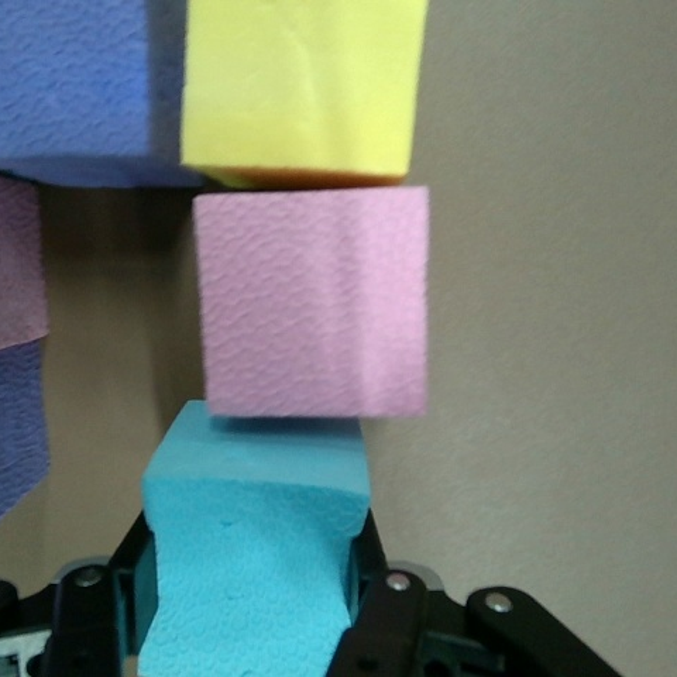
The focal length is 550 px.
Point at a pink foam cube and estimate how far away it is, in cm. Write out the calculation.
Location: (313, 274)
Edges: (202, 301), (425, 301)
Apparent span = 425 - 202 = 223 px
Real span: about 5.8 cm
Distance from the camera = focal length * real span / apparent span = 550 * 5.8 / 223 = 14.3 cm
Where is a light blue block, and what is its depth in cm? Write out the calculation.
Location: (257, 504)
Edges: (156, 539), (350, 542)
Apparent span = sqrt((350 - 156)^2 + (542 - 539)^2) = 194 px
Real span: about 4.8 cm
Distance from the camera = focal length * real span / apparent span = 550 * 4.8 / 194 = 13.6 cm
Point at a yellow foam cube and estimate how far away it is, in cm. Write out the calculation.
Location: (302, 85)
Edges: (185, 93), (415, 93)
Apparent span = 415 - 185 = 230 px
Real span: about 5.8 cm
Distance from the camera = focal length * real span / apparent span = 550 * 5.8 / 230 = 13.9 cm
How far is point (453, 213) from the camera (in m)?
0.193
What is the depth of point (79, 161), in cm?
15.4
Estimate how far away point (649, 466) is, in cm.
20.0
